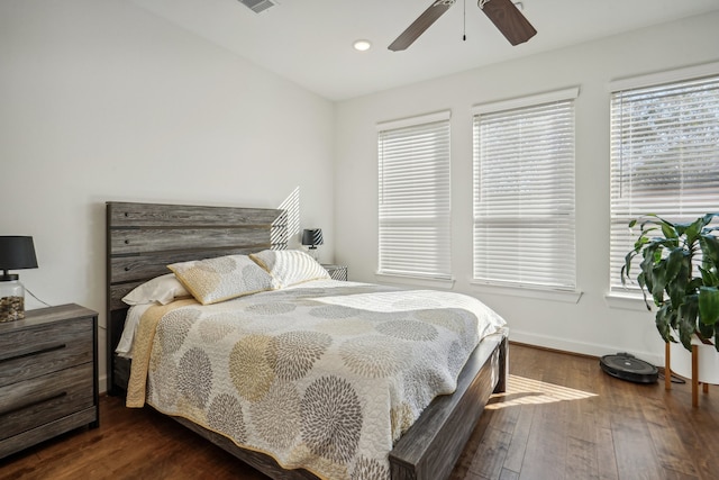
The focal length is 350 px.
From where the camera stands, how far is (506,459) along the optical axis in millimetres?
1790

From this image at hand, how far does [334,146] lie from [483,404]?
3.58 meters

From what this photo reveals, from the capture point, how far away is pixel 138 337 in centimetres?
218

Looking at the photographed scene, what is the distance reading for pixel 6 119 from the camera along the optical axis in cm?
206

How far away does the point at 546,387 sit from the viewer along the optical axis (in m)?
2.59

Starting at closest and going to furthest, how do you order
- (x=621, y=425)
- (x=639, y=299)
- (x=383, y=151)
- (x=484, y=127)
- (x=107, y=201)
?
(x=621, y=425)
(x=107, y=201)
(x=639, y=299)
(x=484, y=127)
(x=383, y=151)

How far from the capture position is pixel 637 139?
2943 mm

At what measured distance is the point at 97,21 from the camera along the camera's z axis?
2438 mm

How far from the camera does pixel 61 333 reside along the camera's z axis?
1.92 meters

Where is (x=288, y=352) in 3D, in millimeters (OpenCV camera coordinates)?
(-315, 496, 1556)

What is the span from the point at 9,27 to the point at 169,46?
98cm

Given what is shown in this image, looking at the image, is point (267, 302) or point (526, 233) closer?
point (267, 302)

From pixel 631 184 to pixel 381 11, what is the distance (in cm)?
250

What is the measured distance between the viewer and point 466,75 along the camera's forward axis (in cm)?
369

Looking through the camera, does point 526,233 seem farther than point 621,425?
Yes

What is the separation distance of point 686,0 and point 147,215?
4231 millimetres

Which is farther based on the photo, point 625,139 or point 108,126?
point 625,139

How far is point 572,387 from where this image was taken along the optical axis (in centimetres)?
258

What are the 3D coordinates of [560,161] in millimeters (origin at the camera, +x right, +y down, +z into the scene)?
(1854, -727, 3258)

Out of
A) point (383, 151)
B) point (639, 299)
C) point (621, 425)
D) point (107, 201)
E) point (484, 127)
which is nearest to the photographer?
point (621, 425)

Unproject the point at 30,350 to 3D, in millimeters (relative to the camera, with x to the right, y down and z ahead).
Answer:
(-1683, 564, 1805)

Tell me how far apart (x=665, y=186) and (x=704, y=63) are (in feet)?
3.10

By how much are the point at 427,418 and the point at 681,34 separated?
3.53 metres
